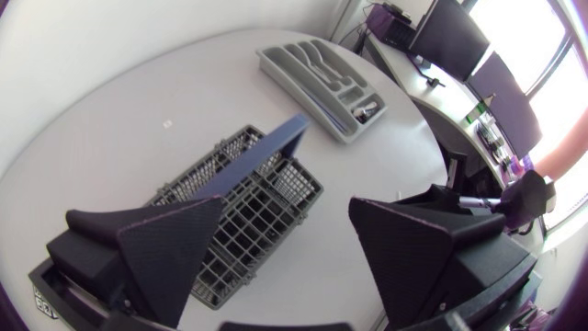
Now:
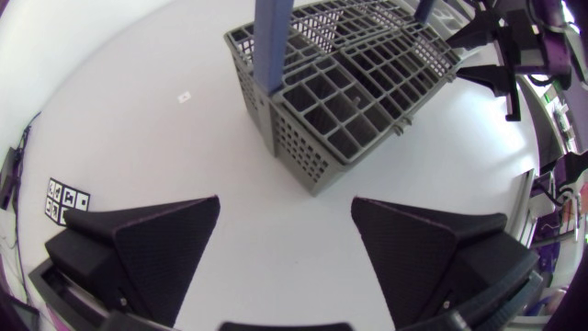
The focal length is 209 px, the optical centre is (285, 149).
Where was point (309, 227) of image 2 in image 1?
[214, 312]
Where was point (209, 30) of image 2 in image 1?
[121, 144]
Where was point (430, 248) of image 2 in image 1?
on the gripper
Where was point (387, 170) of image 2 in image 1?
[264, 270]
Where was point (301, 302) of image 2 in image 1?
out of view
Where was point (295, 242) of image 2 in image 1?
[208, 321]
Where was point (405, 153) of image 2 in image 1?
[280, 254]
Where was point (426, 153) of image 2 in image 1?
[300, 249]
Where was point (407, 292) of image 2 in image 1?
on the gripper
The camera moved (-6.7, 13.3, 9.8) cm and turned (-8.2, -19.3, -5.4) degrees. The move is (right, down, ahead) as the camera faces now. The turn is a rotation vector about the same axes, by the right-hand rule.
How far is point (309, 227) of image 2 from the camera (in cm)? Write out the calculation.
Same point in image 1: (214, 312)
Lens distortion: too large to triangulate
Estimated depth ≈ 20.9 cm
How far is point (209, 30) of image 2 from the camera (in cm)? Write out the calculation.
Same point in image 1: (121, 144)
Lens distortion: too large to triangulate
Estimated depth ≈ 33.0 cm
